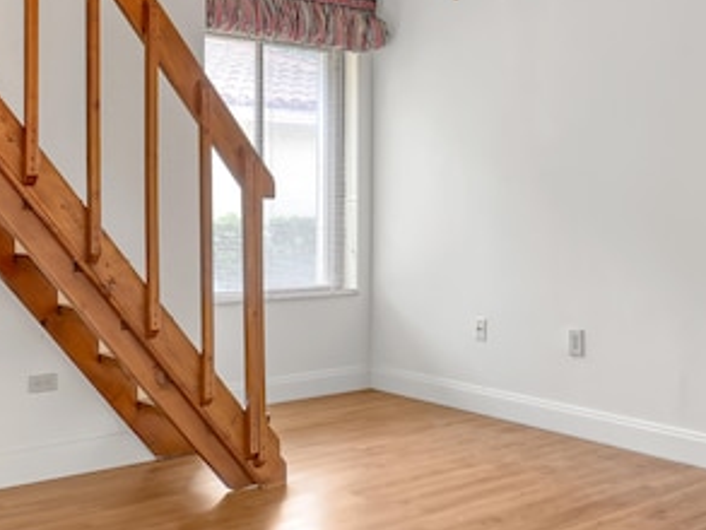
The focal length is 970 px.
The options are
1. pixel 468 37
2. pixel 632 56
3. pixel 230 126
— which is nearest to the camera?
pixel 230 126

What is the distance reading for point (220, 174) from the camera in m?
5.08

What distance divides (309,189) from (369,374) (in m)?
1.17

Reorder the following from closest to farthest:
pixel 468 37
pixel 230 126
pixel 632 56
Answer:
pixel 230 126
pixel 632 56
pixel 468 37

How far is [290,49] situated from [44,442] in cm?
259

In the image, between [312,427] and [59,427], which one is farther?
[312,427]

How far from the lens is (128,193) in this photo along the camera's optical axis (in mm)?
4209

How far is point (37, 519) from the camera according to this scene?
3.52m

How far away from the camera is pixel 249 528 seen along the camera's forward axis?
11.2 feet

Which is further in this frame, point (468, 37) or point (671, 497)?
point (468, 37)

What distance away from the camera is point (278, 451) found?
3949mm

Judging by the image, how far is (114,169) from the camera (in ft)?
13.6

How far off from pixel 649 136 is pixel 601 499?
5.26 ft

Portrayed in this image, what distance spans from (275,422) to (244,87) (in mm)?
1810

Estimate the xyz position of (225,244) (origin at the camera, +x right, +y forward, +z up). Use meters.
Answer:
(-0.68, 5.16, 0.11)

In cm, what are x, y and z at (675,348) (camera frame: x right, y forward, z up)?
(139, 425, -35)

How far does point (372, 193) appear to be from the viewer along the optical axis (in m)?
5.81

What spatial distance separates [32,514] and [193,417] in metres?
0.66

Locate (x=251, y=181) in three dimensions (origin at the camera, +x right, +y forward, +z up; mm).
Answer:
(-392, 3745, 324)

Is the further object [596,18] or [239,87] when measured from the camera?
[239,87]

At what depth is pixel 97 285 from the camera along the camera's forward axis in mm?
3313

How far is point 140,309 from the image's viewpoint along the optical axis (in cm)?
346

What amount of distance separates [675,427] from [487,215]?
1.44 meters
